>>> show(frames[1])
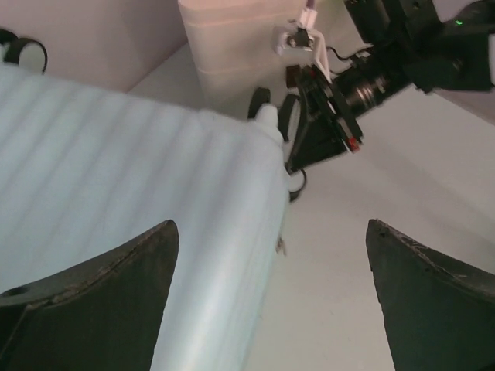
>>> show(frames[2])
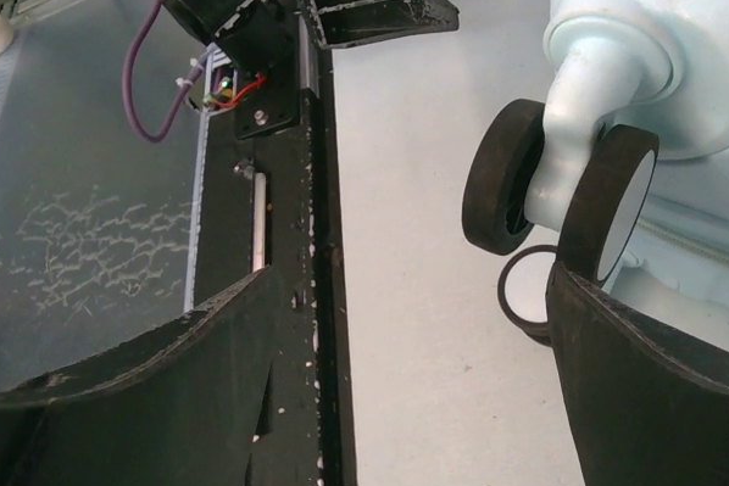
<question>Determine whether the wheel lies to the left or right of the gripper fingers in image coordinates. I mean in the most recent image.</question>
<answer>right</answer>
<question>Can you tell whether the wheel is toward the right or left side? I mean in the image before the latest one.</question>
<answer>left</answer>
